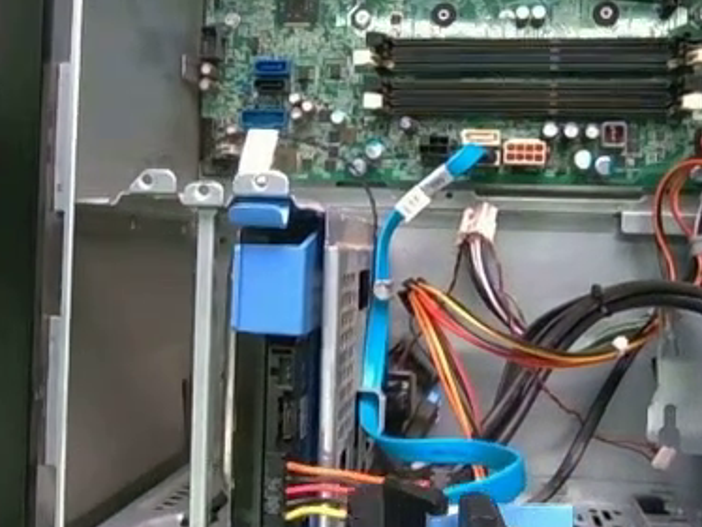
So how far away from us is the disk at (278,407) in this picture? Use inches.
9.0 inches.
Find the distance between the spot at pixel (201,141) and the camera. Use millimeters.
The spot at pixel (201,141) sits about 374 millimeters away.
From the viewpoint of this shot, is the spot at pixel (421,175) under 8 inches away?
no
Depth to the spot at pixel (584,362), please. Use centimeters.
It's roughly 29.4 centimeters from the lens.
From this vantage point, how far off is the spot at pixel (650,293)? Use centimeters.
Looks like 28.6 centimeters.
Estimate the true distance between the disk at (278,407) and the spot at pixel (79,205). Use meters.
About 0.088 meters, straight-line.
